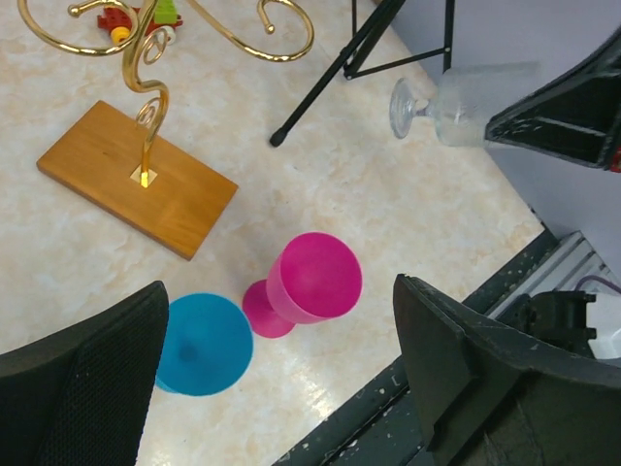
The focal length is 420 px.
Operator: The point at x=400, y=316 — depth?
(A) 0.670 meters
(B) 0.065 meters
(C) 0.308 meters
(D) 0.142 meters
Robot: D
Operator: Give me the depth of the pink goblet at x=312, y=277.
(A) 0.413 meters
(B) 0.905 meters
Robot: A
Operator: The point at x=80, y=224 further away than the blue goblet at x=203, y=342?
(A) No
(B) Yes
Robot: B
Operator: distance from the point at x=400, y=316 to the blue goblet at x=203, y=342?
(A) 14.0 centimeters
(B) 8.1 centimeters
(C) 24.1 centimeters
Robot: C
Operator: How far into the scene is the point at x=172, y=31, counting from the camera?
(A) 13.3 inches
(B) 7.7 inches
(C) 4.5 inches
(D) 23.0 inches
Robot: D
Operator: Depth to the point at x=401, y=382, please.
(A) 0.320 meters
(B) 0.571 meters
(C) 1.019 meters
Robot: B
